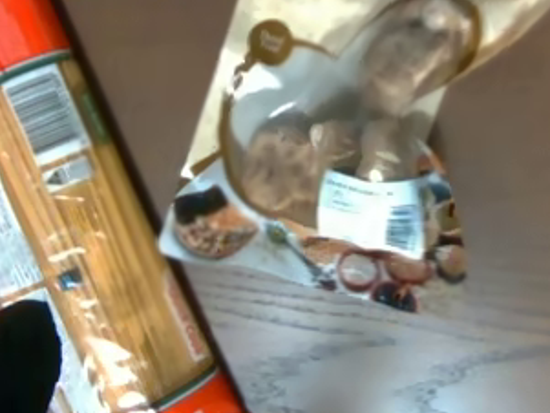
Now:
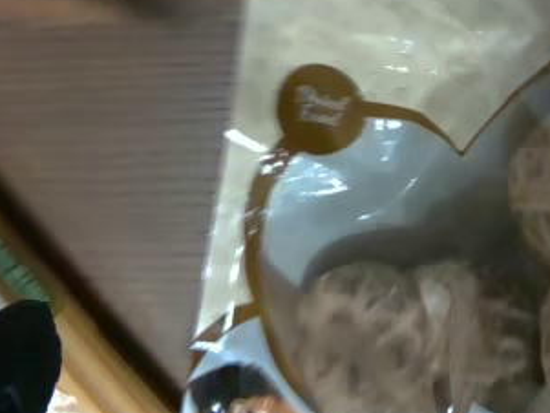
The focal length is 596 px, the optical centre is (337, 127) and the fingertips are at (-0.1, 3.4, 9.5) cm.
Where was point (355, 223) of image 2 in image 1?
[282, 108]
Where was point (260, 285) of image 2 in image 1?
[225, 139]
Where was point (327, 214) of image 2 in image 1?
[268, 101]
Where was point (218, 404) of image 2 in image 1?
[188, 217]
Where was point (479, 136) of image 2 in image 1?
[344, 50]
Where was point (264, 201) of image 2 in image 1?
[235, 89]
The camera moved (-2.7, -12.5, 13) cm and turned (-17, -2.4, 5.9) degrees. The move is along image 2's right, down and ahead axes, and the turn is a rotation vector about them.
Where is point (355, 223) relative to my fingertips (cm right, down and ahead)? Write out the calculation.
Match in image 1: (282, 108)
Lens distortion: small
Corrected for the turn = (282, 108) rotated by (17, 2.4, -5.9) degrees = (294, -71)
Disparity in y = -71 - 223 = -294 px
Pixels from centre = -71 - 127 = -198 px
Depth = (focal length · move down - pixels from centre · move ahead) / disparity = (596 · (-12.5) - (-198) · 13) / (-294) = (-7450 - (-2574)) / (-294) = -4876 / (-294) = 16.6 cm
Right of the camera = (x - centre x) · depth / focal length = (355 - 337) · 16.6 / 596 = 0.5 cm
Down from the camera = (y - centre y) · depth / focal length = (223 - 127) · 16.6 / 596 = 2.7 cm
Offset = (right, down, depth) - fingertips = (0.5, 2.7, 16.6) - (-0.1, 3.4, 9.5) = (0.6, -0.7, 7.1) cm
Would closing now pinch that exact spot? no
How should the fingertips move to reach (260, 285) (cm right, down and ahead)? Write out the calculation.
Match in image 1: (225, 139)
Lens distortion: small
Corrected for the turn = (225, 139) rotated by (17, 2.4, -5.9) degrees = (240, -31)
Disparity in y = -31 - 285 = -316 px
Pixels from centre = -31 - 127 = -158 px
Depth = (focal length · move down - pixels from centre · move ahead) / disparity = (596 · (-12.5) - (-158) · 13) / (-316) = (-7450 - (-2054)) / (-316) = -5396 / (-316) = 17.1 cm
Right of the camera = (x - centre x) · depth / focal length = (260 - 337) · 17.1 / 596 = -2.2 cm
Down from the camera = (y - centre y) · depth / focal length = (285 - 127) · 17.1 / 596 = 4.5 cm
Offset = (right, down, depth) - fingertips = (-2.2, 4.5, 17.1) - (-0.1, 3.4, 9.5) = (-2.1, 1.1, 7.6) cm
Would closing now pinch that exact spot? no
